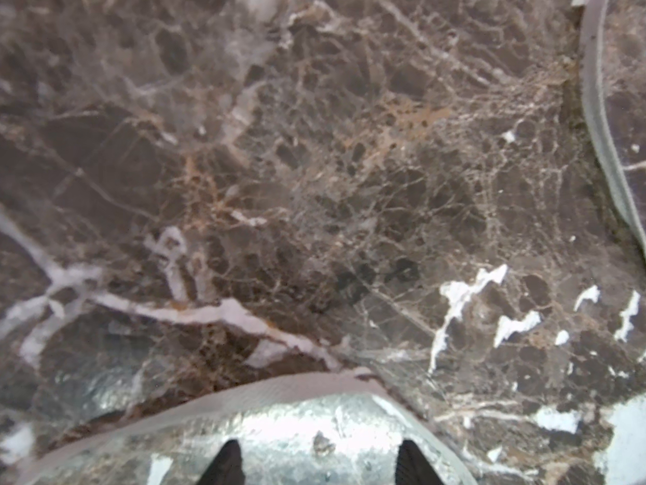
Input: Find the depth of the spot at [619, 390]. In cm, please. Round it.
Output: About 15 cm.
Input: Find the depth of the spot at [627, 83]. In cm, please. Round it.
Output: About 13 cm.
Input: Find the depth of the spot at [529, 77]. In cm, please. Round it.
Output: About 12 cm.
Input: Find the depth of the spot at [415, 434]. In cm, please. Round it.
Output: About 13 cm.
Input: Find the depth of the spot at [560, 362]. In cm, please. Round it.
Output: About 14 cm.
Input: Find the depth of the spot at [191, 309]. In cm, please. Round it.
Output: About 10 cm.
